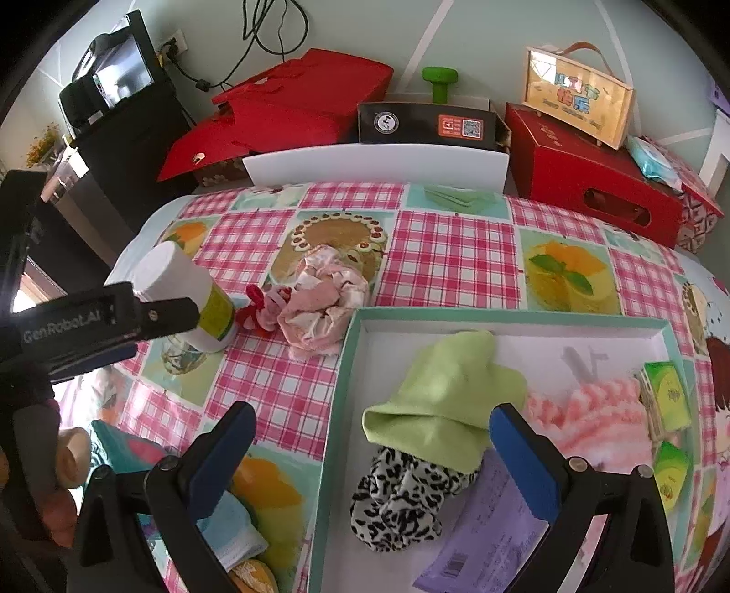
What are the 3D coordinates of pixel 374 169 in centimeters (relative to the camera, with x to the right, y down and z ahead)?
(0.6, -20.6, 33.8)

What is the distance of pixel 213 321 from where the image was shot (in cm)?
20.3

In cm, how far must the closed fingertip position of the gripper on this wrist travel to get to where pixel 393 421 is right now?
2.7

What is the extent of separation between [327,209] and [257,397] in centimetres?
21.4

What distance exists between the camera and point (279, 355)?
0.718ft

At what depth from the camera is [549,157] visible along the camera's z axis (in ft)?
0.91

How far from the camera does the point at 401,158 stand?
318 millimetres

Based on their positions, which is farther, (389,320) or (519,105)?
(519,105)

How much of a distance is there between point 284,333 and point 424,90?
1.905ft

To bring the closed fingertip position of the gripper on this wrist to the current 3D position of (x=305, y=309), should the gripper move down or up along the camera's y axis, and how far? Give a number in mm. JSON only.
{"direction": "up", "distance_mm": 46}

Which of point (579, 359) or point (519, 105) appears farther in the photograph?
point (519, 105)

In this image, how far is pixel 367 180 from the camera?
1.161 feet

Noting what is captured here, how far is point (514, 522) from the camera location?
116 millimetres

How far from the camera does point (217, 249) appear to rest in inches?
11.81

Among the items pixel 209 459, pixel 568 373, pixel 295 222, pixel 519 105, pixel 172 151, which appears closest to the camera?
pixel 209 459

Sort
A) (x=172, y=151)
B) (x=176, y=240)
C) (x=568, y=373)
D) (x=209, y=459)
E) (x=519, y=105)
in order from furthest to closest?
(x=172, y=151) > (x=519, y=105) > (x=176, y=240) > (x=568, y=373) > (x=209, y=459)

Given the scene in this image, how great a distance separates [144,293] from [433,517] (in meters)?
0.23

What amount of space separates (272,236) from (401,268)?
153mm

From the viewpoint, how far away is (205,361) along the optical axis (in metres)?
0.23

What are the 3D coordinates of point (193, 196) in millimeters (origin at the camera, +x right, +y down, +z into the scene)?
(-318, -225, 395)

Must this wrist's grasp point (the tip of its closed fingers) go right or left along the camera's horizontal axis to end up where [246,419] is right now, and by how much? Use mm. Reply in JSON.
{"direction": "left", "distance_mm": 48}

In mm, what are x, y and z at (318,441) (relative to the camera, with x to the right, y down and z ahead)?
(-36, 83, 179)

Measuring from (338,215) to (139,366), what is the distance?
0.932ft

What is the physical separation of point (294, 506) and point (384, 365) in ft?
0.40

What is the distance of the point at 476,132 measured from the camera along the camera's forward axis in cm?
27.5

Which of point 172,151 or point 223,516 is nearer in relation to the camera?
point 223,516

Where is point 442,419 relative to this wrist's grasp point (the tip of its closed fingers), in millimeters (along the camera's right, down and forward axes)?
(37, 15, 7)
